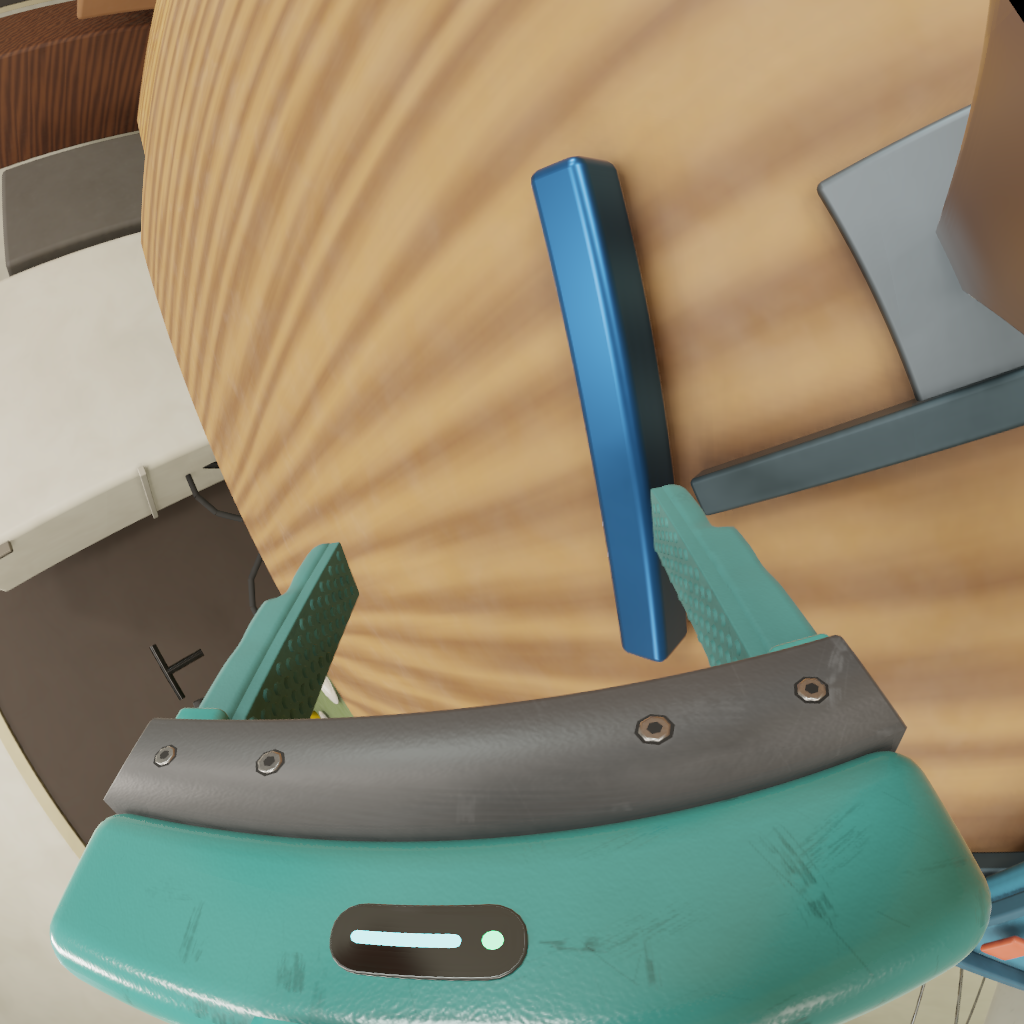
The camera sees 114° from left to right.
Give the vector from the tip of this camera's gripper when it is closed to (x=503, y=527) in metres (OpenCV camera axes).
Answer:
(0.000, -0.001, 0.137)

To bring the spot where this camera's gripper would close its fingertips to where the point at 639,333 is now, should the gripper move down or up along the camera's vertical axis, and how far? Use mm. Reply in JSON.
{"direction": "up", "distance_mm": 70}

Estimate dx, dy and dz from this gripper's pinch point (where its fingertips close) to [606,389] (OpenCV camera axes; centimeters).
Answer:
(3.6, -5.1, 1.7)

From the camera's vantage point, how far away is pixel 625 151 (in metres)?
0.146

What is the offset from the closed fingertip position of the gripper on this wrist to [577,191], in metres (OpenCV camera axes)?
(0.025, -0.111, -0.011)

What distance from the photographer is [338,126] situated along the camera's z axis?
238mm

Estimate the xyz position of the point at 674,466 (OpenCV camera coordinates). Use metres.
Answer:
(0.063, -0.018, 0.193)

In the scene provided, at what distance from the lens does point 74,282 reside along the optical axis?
154.4cm

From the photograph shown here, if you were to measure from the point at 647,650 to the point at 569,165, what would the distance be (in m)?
0.188

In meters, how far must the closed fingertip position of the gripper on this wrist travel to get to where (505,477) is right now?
0.120

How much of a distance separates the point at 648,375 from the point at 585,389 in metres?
0.023

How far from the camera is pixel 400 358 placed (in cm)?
29.1

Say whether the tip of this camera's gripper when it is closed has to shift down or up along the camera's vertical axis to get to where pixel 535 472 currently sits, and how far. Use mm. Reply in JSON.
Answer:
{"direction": "up", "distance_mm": 29}

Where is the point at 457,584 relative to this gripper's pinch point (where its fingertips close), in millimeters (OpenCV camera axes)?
(-33, 41, 204)

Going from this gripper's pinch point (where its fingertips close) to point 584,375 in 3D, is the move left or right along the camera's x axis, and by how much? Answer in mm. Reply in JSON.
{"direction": "right", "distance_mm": 30}

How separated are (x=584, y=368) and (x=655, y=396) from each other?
0.028 metres

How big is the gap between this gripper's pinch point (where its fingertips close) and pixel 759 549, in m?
0.102

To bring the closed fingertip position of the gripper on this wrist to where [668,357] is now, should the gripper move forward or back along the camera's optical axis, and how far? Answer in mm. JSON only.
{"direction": "forward", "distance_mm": 22}

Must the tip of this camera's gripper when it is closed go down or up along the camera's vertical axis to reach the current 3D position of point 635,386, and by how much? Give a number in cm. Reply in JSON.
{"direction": "up", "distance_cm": 5.2}

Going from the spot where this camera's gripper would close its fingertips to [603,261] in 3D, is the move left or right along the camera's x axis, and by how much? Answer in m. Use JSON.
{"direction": "right", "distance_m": 0.034}
